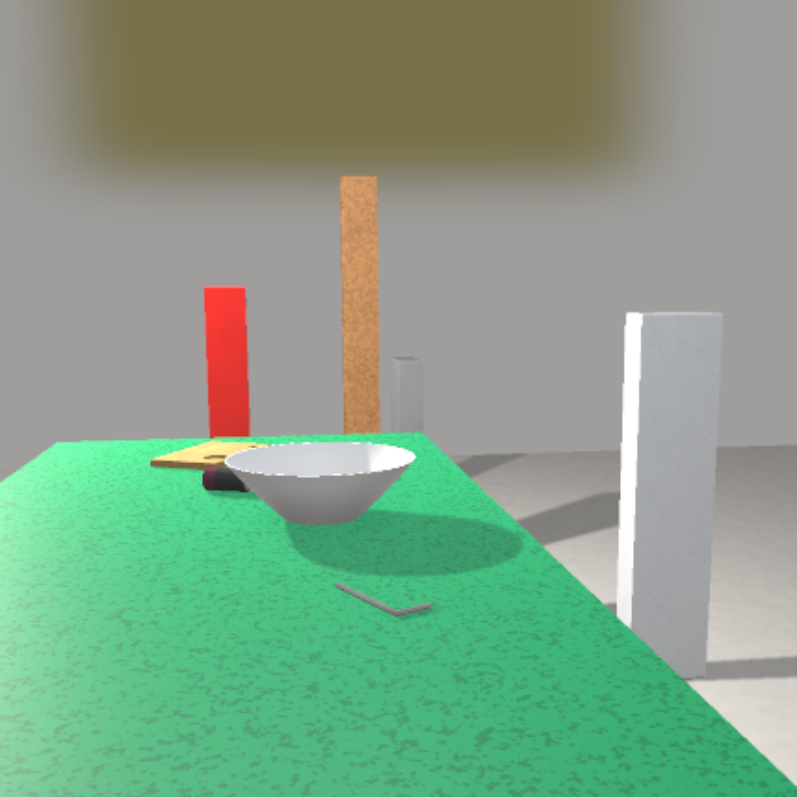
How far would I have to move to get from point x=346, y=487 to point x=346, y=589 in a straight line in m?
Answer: 0.166 meters
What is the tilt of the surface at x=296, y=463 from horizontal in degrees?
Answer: 47 degrees
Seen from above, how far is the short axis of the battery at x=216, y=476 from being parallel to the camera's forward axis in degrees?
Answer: 15 degrees
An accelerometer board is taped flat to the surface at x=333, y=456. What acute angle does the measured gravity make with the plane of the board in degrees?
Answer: 41 degrees
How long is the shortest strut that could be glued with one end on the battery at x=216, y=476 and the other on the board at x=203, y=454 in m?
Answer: 0.101 meters
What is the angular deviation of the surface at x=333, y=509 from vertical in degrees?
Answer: 45 degrees
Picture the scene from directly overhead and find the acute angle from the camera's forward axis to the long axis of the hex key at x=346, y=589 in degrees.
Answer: 35 degrees
